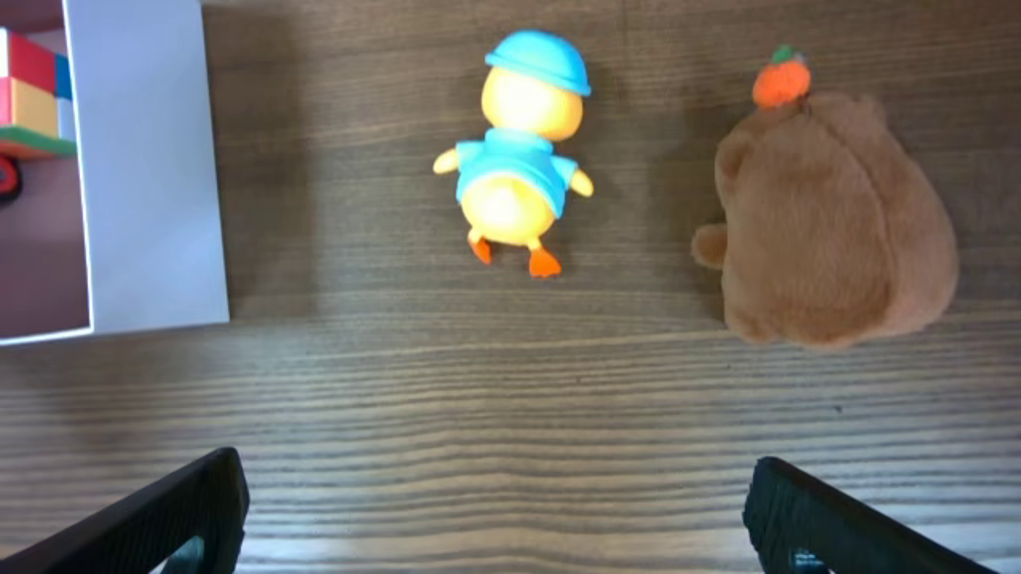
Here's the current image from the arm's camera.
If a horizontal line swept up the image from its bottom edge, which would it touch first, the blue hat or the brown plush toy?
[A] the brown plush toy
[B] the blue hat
A
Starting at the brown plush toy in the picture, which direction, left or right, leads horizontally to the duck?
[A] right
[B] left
B
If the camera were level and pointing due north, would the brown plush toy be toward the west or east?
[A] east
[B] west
A
